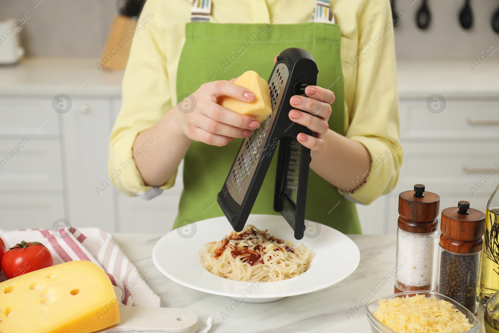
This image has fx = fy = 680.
Input: The black grater at <266, 144> less wide than 20 cm? Answer yes or no.
Output: yes
Input: The pepper grinder at <461, 254> less wide than 8 cm? Answer yes or no.
Output: yes
Input: Camera-to-black grater at <266, 144> range? Reply in plain English.
Output: Measured from the camera, the black grater at <266, 144> is 84.1 cm away.
Input: If you measured the spaghetti pasta at <255, 257> with a tape, what would you get along its longest side? Reply in plain English.
Output: Tip to tip, the spaghetti pasta at <255, 257> measures about 15.2 cm.
Input: Which measures more along its longest side: the pepper grinder at <461, 254> or the plate of pasta at <256, 258>? Reply in plain English.
Output: Between the pepper grinder at <461, 254> and the plate of pasta at <256, 258>, the one that would be longer end to end is the plate of pasta.
